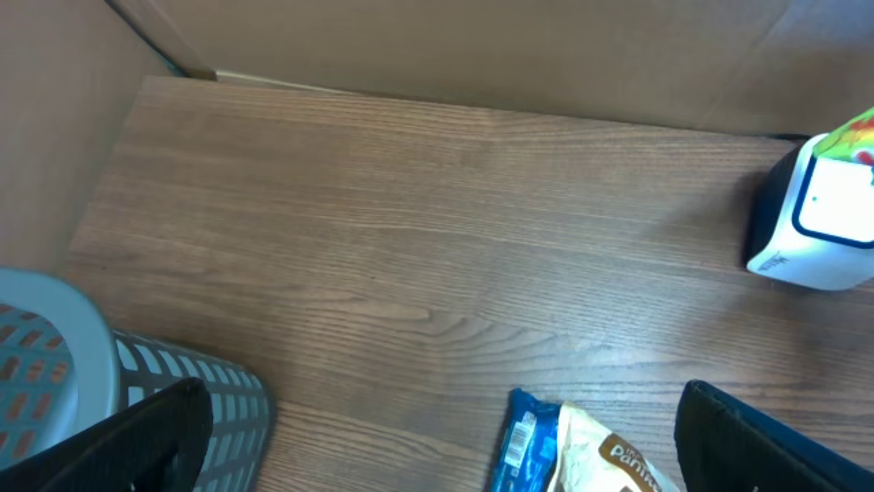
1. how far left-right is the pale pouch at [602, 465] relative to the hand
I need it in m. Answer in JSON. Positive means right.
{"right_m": 0.144}
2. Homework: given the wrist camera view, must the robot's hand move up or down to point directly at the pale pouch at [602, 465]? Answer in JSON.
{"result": "down"}
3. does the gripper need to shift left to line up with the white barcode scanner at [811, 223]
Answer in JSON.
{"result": false}
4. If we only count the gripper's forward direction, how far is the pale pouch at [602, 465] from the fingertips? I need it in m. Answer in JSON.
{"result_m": 0.192}
